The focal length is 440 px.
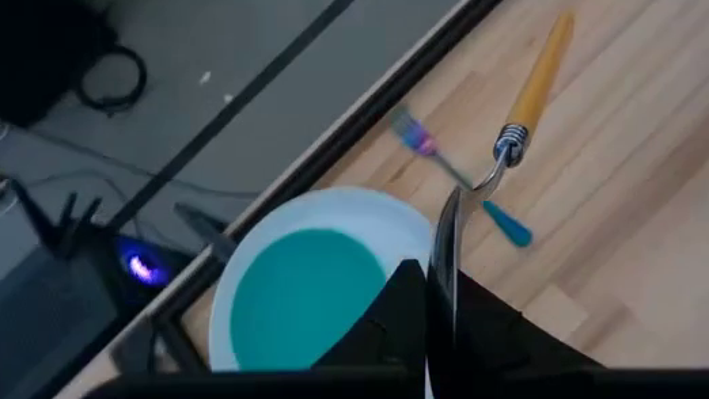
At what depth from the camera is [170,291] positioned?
50.9 centimetres

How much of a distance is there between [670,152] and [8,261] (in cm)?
226.0

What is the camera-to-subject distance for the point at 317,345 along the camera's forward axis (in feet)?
1.37

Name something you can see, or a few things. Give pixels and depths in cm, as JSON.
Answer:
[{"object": "spoon", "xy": [533, 91], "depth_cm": 15.0}]

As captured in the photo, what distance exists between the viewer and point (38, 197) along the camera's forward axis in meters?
1.95

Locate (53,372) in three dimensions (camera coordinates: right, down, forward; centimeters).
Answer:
(-49.0, 28.4, 74.6)

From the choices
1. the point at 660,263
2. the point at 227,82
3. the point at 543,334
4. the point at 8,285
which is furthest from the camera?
the point at 227,82

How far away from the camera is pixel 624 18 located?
0.45m

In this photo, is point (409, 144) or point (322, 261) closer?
point (322, 261)

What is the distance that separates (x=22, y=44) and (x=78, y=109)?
0.996 ft

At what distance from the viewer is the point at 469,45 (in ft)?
1.64

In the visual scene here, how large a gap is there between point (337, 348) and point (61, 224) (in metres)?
0.94

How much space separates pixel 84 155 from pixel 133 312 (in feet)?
4.80

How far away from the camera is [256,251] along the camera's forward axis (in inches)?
18.66

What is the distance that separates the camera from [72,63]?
2.09 meters

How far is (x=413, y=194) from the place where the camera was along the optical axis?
18.13 inches

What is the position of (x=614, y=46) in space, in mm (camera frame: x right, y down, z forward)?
(271, -159, 439)

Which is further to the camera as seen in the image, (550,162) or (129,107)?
(129,107)
